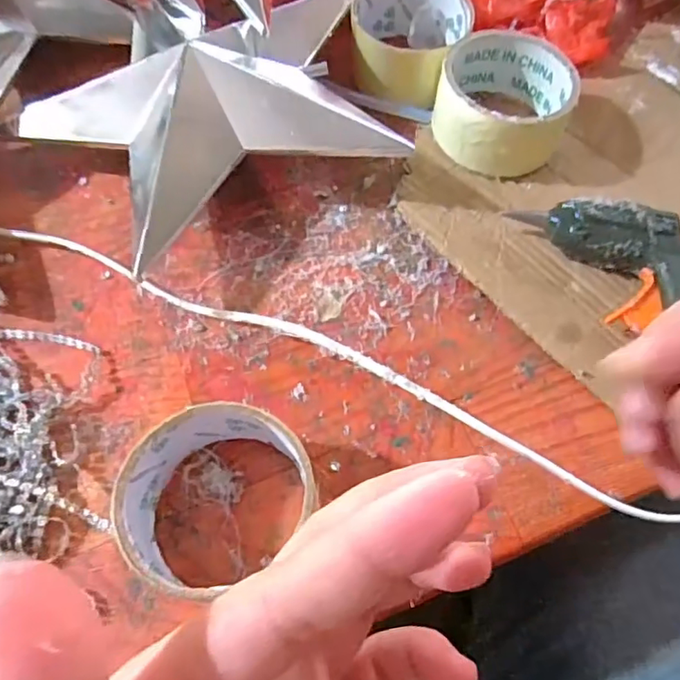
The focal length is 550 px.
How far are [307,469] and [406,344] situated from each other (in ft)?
0.335

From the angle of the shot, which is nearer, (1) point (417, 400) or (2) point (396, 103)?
(1) point (417, 400)

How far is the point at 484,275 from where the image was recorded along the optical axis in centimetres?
32.0

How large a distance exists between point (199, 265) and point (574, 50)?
0.301 m

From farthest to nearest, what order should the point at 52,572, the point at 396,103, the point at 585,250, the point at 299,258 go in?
the point at 396,103
the point at 299,258
the point at 585,250
the point at 52,572

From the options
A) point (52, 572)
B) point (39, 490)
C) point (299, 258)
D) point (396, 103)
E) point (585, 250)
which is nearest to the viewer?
point (52, 572)

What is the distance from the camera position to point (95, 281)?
0.334 metres

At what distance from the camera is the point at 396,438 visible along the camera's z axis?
286mm

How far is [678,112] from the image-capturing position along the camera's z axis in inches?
14.75

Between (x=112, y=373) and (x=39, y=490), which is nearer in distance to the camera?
(x=39, y=490)

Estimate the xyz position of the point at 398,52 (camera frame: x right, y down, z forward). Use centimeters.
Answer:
(3.9, -18.7, 36.6)

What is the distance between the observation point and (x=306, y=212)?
0.352m

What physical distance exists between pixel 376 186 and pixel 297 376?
139 millimetres

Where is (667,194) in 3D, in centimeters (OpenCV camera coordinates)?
(21.4, -9.5, 35.0)

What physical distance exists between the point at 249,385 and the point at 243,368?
0.036ft

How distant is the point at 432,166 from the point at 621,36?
0.653 feet

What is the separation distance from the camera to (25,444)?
27.8cm

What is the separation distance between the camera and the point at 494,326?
1.017ft

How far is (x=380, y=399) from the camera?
0.972 ft

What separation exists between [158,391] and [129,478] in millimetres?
73

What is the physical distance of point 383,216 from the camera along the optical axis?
0.346 m

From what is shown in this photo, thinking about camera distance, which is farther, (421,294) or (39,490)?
(421,294)

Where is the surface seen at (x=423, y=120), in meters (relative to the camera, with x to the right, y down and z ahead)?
(0.058, -0.150, 0.380)
